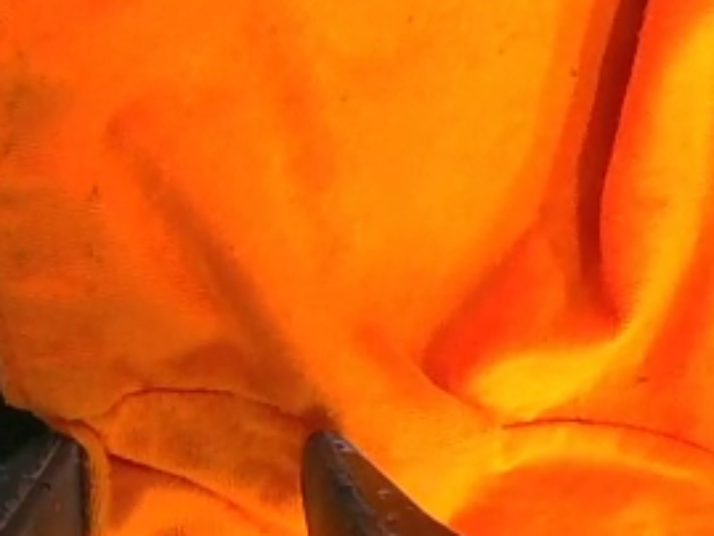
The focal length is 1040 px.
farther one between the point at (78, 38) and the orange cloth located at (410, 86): orange cloth located at (410, 86)
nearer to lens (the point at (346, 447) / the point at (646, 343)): point at (346, 447)
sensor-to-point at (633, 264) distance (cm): 17
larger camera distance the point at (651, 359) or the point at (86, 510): point at (651, 359)
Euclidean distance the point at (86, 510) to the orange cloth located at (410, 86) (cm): 8
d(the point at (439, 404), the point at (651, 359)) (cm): 4
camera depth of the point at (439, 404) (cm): 17
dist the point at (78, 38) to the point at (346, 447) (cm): 7
